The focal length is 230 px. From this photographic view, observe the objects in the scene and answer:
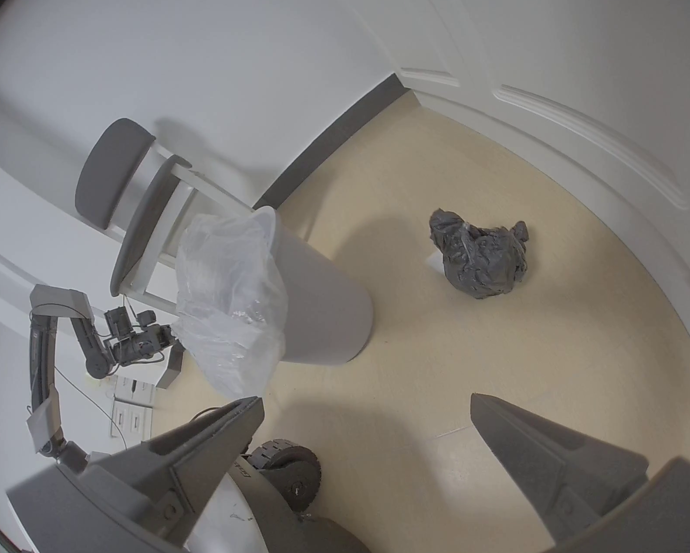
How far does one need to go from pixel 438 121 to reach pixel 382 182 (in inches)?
9.83

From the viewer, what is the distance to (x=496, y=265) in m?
0.167

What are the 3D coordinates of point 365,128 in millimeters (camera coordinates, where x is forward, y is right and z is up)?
(794, 73, 581)

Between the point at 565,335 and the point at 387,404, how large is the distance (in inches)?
10.76

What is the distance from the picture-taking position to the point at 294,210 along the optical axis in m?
0.871

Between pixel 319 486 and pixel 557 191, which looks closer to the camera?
pixel 557 191

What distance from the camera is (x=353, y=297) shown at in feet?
1.204

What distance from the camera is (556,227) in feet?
0.803

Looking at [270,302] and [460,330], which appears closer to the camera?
[270,302]

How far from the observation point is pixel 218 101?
64.5 cm

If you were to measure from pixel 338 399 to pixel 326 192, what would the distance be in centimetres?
63.2

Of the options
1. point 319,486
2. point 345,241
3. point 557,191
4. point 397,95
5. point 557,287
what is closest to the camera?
point 557,287

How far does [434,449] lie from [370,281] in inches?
12.38

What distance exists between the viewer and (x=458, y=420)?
241 millimetres

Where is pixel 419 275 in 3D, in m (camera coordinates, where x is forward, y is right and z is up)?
(0.378, 0.130, 0.002)

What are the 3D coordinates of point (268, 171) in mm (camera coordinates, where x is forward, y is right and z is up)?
(903, -335, 451)

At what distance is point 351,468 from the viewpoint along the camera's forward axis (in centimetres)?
30.1

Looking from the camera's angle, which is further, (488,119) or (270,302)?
(488,119)

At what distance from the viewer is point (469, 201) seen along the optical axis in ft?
1.201

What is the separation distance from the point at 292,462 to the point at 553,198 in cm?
60.8

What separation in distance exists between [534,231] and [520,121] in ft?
0.547

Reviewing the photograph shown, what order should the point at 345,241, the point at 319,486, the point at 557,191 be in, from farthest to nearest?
the point at 345,241 > the point at 319,486 > the point at 557,191

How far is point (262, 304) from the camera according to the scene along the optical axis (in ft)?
0.736
